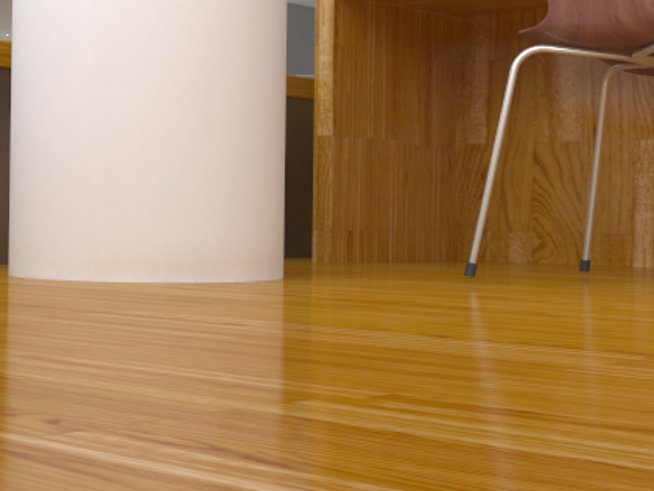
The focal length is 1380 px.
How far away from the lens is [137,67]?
1.93 meters

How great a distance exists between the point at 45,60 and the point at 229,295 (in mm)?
530

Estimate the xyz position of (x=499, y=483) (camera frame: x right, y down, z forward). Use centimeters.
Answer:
(6, 9, 53)

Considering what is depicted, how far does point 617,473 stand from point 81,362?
44 cm

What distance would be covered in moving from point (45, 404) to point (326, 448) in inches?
7.1

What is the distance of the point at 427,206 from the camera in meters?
3.10

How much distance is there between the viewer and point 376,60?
9.65 feet

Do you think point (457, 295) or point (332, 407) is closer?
point (332, 407)

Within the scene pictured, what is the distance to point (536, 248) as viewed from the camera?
10.0ft

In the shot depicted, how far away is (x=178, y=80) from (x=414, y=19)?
1204 mm

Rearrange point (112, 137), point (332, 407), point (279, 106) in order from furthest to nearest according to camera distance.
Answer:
point (279, 106) → point (112, 137) → point (332, 407)

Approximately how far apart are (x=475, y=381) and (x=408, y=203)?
220 cm

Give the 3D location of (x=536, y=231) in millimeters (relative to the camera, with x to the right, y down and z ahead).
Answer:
(452, -31, 3055)

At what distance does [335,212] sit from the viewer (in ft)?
9.34

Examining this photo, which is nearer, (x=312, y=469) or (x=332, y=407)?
(x=312, y=469)

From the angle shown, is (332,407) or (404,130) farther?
(404,130)

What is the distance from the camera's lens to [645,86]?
2.89 metres

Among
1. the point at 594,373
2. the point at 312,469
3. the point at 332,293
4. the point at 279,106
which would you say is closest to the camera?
the point at 312,469

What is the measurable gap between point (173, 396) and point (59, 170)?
1.26 metres

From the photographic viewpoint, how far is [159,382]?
806 mm

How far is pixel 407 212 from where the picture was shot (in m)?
3.04

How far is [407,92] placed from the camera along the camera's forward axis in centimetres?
303

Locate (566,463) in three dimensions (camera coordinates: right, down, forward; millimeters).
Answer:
(96, 88, 574)
